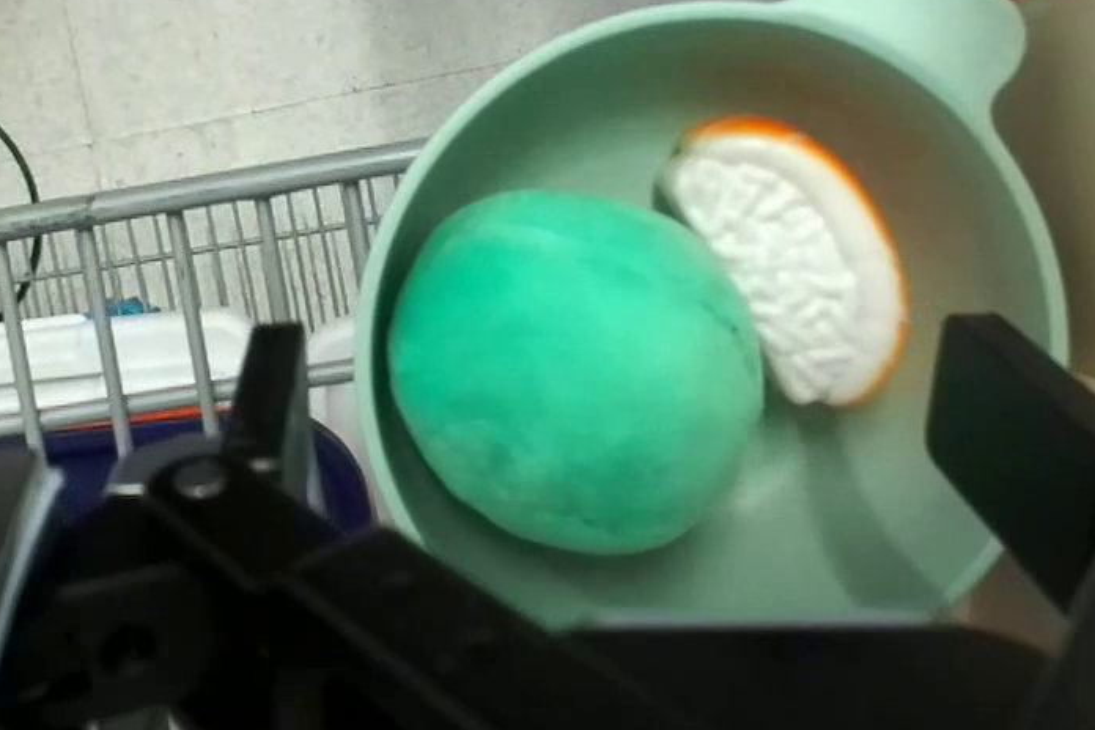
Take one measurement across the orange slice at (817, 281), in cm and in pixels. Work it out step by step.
True size ≈ 5.6 cm
Opposite edges: (723, 120), (879, 387)
Size in the image = sqrt((879 - 723)^2 + (387 - 120)^2) = 309 px
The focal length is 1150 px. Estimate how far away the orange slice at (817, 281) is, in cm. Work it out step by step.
Distance = focal length * true size / size in the image = 1150 * 5.6 / 309 = 20.8 cm
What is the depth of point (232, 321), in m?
0.683
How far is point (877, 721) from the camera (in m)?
0.085
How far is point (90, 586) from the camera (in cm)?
10.9
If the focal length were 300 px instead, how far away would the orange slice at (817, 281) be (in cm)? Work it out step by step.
Distance = focal length * true size / size in the image = 300 * 5.6 / 309 = 5.4 cm
